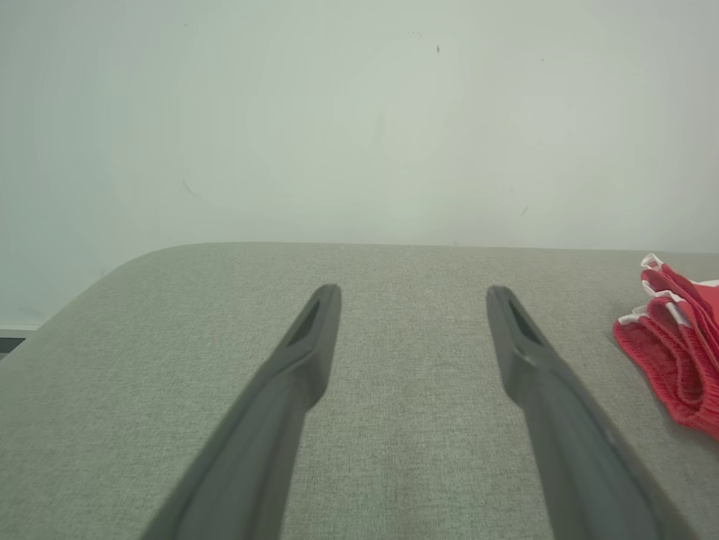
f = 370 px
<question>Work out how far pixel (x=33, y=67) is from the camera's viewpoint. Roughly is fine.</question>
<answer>22 inches</answer>
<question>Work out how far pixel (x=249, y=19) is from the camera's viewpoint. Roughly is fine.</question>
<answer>21 inches</answer>
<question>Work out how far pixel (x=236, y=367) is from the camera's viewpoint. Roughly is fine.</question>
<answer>11 inches</answer>
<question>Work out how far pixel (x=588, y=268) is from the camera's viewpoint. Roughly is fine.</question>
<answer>16 inches</answer>
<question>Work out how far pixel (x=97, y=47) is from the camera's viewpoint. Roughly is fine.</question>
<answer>22 inches</answer>
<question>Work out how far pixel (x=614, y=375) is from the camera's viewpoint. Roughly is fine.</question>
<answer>10 inches</answer>
